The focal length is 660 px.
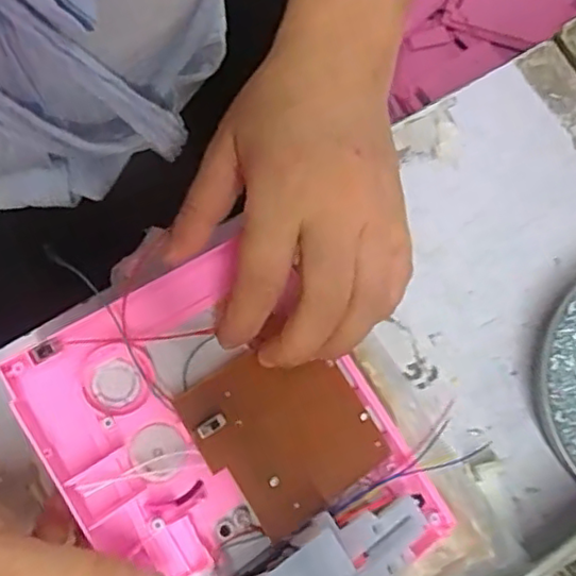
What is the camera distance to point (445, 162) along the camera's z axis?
1.188 ft

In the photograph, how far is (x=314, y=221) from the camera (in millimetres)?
257

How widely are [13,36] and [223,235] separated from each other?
0.384 ft

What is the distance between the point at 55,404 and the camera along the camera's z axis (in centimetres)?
27.0

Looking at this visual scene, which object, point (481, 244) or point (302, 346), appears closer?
point (302, 346)

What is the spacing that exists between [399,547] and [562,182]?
21.6 cm

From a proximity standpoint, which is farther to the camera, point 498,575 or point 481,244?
point 481,244

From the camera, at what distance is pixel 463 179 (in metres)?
0.362

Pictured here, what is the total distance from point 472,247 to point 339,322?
0.416 feet

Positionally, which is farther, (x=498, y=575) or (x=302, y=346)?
(x=498, y=575)

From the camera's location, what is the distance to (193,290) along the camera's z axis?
29.8 centimetres

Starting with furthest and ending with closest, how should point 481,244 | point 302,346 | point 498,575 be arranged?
point 481,244 → point 498,575 → point 302,346

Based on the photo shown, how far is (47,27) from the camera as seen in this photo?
0.769 feet

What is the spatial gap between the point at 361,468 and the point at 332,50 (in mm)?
182

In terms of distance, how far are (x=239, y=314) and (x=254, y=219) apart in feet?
0.131

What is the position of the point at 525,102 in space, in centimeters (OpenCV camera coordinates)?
(13.4, -10.5, 36.9)

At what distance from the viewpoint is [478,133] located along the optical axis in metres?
0.366

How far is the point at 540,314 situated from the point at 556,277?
22 mm

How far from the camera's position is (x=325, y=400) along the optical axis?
0.973 ft

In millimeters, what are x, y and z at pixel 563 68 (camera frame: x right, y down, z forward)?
(157, -125, 372)

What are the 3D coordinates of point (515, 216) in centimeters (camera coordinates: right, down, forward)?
(12.5, -4.0, 35.9)

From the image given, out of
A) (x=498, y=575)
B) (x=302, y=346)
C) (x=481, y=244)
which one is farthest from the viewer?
(x=481, y=244)

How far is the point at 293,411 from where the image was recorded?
0.290 meters
